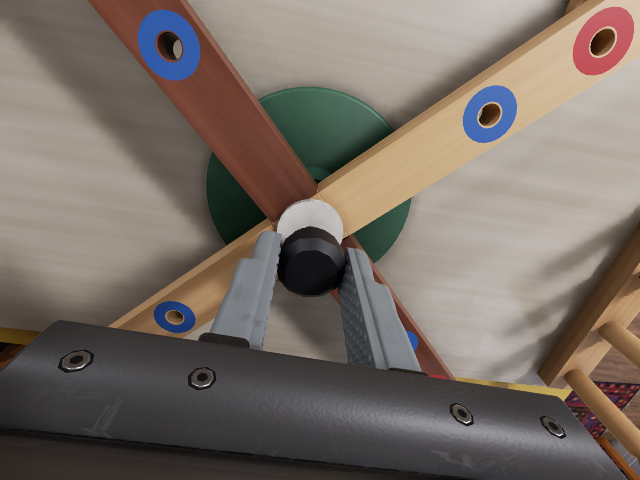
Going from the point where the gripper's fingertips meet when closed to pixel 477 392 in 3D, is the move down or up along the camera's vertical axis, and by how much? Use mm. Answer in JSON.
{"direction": "down", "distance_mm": 25}

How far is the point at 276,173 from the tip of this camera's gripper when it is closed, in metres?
0.049

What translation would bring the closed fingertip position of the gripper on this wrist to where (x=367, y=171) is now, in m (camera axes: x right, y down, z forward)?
(0.030, -0.045, 0.013)

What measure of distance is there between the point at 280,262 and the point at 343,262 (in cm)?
2.8

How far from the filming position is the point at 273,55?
0.629ft

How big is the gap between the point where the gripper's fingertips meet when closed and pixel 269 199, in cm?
4.3

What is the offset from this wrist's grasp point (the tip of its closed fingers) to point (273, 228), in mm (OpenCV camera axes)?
(-22, -15, 26)

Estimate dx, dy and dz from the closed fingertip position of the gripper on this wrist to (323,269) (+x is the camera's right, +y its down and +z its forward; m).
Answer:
(0.006, 0.004, -0.017)

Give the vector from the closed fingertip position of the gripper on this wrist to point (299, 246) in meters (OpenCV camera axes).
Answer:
(-0.004, -0.006, -0.020)

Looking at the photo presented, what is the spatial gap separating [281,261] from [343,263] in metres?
0.028

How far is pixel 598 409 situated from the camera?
10.50 inches

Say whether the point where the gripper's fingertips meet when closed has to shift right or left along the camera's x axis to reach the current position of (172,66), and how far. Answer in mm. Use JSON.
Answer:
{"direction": "left", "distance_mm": 63}

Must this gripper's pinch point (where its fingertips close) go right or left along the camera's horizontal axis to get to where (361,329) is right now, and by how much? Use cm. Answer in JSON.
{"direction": "right", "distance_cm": 1.9}

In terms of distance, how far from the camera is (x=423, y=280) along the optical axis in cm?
26.9

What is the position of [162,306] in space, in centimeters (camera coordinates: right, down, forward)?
(-10.2, 4.3, 20.0)

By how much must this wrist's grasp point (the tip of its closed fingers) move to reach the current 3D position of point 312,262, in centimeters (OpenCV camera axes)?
(0.1, 0.1, -1.8)

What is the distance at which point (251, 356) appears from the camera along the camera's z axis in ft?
0.201

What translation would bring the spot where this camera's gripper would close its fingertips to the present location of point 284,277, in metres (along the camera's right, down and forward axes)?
(-0.011, 0.008, -0.015)

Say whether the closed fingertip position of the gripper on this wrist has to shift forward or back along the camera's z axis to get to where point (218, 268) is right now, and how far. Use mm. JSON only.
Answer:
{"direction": "forward", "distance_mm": 36}

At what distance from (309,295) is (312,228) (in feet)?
0.104
